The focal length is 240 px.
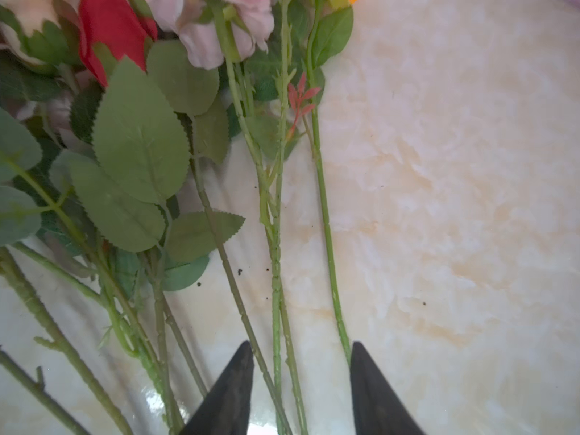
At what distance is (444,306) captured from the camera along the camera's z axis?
0.633ft

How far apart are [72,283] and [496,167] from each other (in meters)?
0.338

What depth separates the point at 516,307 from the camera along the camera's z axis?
0.649 feet

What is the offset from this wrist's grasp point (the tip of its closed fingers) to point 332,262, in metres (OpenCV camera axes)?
(0.030, -0.018, 0.094)

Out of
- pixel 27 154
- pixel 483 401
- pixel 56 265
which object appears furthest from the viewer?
pixel 483 401

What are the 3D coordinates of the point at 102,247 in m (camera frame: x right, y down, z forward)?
(-0.115, 0.017, 0.155)

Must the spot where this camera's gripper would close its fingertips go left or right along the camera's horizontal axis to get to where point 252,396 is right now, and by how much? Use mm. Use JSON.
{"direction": "left", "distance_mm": 29}

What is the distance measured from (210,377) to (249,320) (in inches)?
1.72

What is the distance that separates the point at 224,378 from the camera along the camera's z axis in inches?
2.96

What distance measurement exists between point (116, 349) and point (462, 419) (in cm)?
25.9

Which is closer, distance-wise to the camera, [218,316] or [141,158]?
[141,158]

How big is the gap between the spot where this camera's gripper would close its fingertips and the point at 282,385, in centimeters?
10.4

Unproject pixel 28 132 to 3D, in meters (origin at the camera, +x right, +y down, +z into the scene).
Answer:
(-0.138, -0.042, 0.134)

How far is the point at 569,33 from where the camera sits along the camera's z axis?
0.241m

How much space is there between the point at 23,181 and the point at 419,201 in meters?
0.257

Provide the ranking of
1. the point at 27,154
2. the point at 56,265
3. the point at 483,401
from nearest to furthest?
the point at 27,154 < the point at 56,265 < the point at 483,401

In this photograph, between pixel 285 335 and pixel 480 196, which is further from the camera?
pixel 480 196

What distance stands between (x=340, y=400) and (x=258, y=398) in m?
0.060

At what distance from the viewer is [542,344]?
0.196 meters

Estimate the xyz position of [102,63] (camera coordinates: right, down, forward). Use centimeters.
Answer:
(-11.3, -8.7, 15.2)

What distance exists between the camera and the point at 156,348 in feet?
0.558

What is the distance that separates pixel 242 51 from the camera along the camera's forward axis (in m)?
0.178

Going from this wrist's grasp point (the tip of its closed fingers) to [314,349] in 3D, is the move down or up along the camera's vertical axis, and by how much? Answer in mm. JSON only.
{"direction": "down", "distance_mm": 41}

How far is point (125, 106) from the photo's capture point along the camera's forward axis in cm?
12.3

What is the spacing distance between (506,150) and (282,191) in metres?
0.211

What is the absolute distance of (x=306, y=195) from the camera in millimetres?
195
